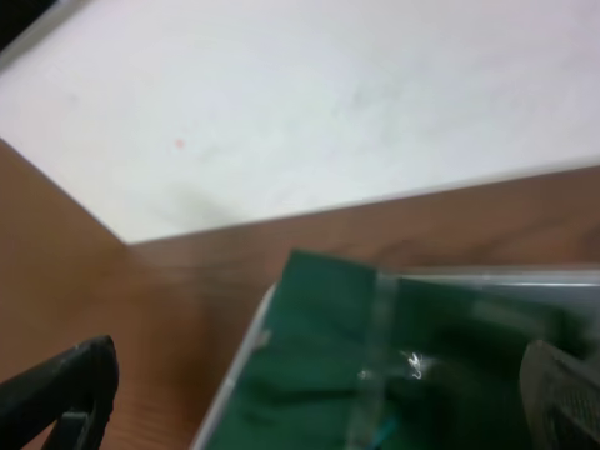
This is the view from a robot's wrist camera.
For the surface at (346, 213) and the surface at (13, 305), whose distance to the camera is larger? Answer in a sentence. That would be the surface at (13, 305).
Would the surface at (334, 129) be farther from the viewpoint than the surface at (10, 271)? (yes/no) no
In terms of distance to the camera, which is greater: the surface at (375, 68) or the surface at (409, 194)? Tell me briefly. Probably the surface at (409, 194).
What is the depth value of the surface at (410, 193) (centimeters)? Answer in a sentence. It's roughly 50 cm from the lens.
Please give distance of the surface at (409, 194) from the surface at (375, 68). Answer in centimeters. Answer in a sentence. I'd say 17 cm.
How far apart, point to point, are the surface at (346, 213) and the surface at (10, 271) (centimeters)? Tell me briefly. Approximately 59 cm.
